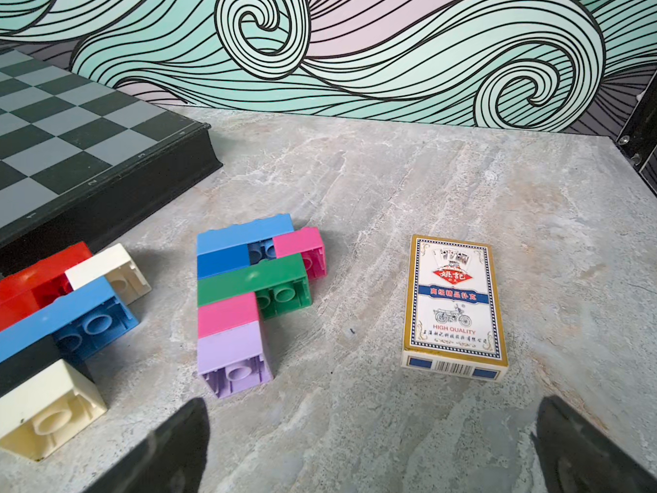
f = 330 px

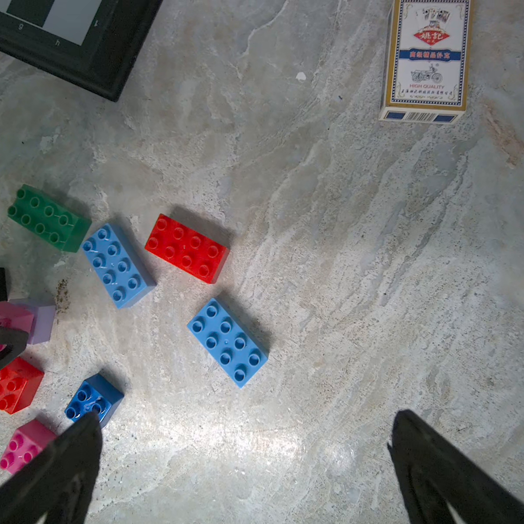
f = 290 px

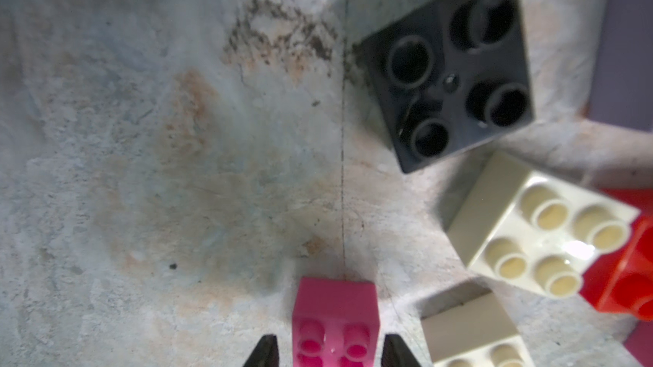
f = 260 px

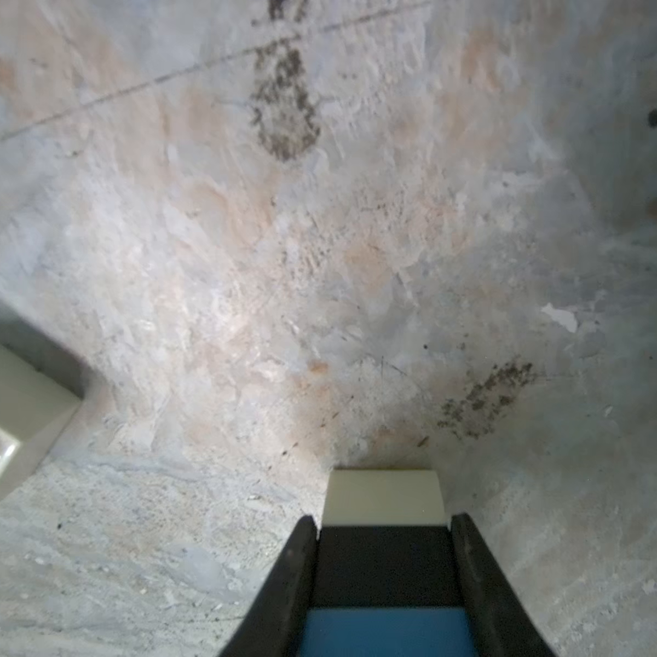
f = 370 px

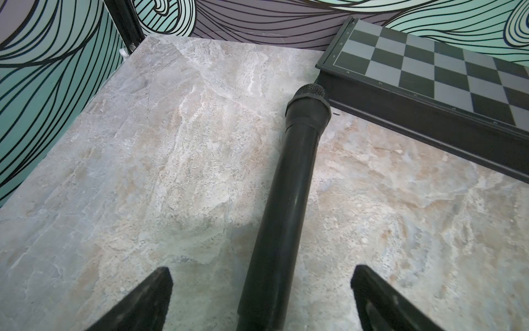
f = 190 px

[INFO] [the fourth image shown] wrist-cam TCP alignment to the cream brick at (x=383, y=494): right by 1 millimetre / up by 5 millimetres
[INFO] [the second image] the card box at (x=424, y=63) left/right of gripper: right
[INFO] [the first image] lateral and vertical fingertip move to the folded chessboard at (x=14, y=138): left by 293 millimetres / up by 26 millimetres
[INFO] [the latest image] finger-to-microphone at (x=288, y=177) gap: 79 millimetres
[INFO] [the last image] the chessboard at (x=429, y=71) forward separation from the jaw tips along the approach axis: 207 millimetres
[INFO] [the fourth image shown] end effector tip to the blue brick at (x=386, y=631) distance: 28 millimetres
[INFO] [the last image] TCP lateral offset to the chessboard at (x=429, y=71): right by 221 millimetres
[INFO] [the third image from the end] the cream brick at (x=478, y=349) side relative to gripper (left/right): right
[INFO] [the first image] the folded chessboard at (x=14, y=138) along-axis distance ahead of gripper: 208 millimetres
